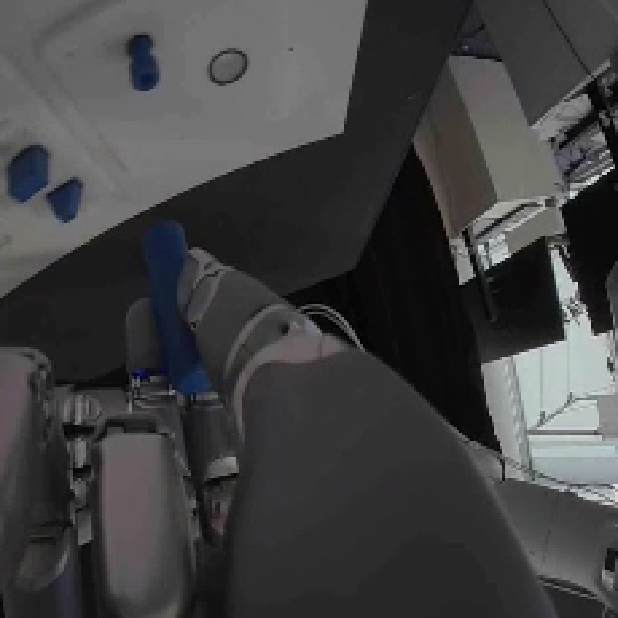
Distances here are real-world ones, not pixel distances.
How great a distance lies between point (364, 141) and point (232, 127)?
13.4 cm

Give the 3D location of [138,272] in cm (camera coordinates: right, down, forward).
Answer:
(-18.4, -3.8, 37.3)

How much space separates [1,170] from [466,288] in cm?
173.8

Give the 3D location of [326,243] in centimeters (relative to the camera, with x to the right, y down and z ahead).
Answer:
(2.6, -7.7, 53.3)

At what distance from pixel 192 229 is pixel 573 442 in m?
3.934

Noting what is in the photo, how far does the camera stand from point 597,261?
907 mm

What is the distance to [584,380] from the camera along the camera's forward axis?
105.60 inches

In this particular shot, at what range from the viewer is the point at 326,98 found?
255 millimetres

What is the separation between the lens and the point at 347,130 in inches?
11.95

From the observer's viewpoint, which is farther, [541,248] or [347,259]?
[541,248]

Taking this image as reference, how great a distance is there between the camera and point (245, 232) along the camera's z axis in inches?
15.81

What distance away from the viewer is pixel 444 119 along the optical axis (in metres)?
1.394

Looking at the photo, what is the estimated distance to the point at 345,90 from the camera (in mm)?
254

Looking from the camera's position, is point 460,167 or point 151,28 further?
point 460,167

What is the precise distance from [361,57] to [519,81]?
0.941m

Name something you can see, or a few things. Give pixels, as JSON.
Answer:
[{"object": "slim blue plastic peg", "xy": [162, 286]}]

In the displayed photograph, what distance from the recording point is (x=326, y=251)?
56.7 centimetres

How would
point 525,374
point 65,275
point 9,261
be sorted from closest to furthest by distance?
1. point 9,261
2. point 65,275
3. point 525,374
